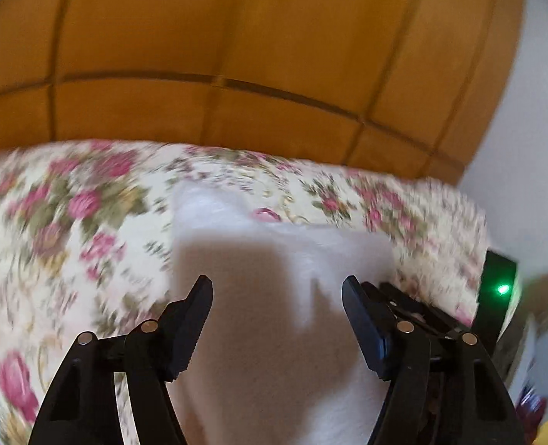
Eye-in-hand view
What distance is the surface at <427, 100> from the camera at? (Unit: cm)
approx. 55.4 centimetres
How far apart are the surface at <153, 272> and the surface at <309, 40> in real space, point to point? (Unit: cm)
approx. 51.0 centimetres
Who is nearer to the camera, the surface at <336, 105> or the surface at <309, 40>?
the surface at <309, 40>
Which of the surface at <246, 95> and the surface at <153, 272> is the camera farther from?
the surface at <246, 95>
